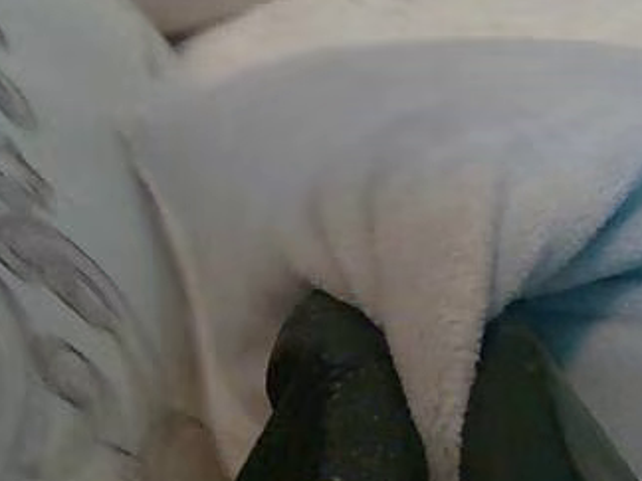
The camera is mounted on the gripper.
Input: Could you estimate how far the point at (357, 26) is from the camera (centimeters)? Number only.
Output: 78.6
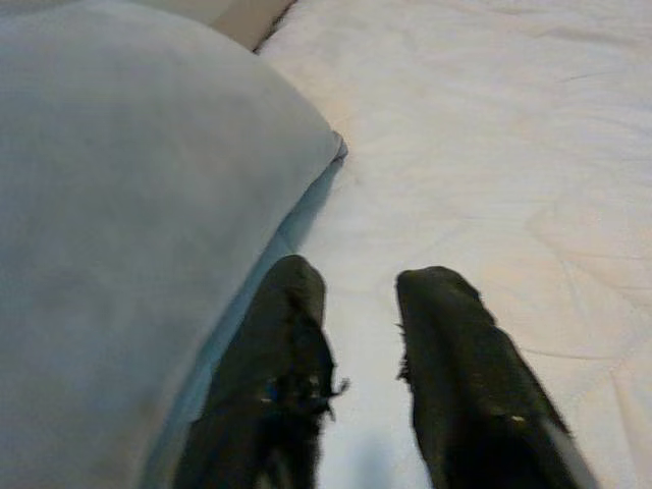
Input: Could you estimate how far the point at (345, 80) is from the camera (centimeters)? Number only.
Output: 46.7
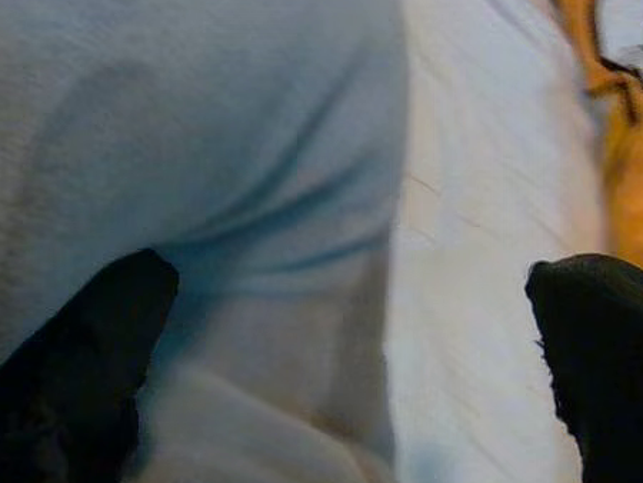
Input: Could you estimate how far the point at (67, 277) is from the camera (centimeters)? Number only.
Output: 6.8
